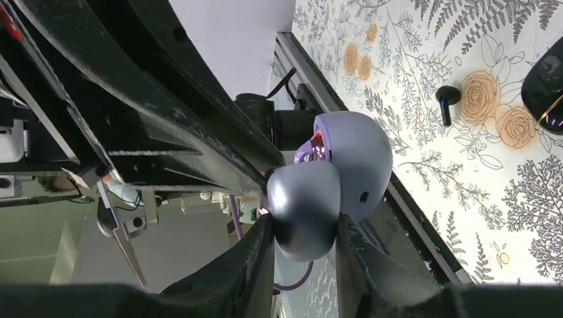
Prompt: Pixel (6, 243) vs pixel (19, 66): is the first one farther from the camera? (Y/N)
Response: Y

Prompt: How far off is pixel (434, 100) from whoever took this picture (cm)? Round it.
Response: 29

Prompt: What's the distance from my viewpoint to pixel (503, 72) (cm)? Round it.
Response: 23

Prompt: What's the distance to pixel (53, 258) from the camera position (cm)? Round it.
Response: 314

Prompt: Of pixel (478, 229) and pixel (62, 240), which lies nearer to the camera?
Response: pixel (478, 229)

Prompt: If you stretched a string from pixel (478, 229) straight to pixel (53, 258), how long would it be (cm)? Round it.
Response: 368

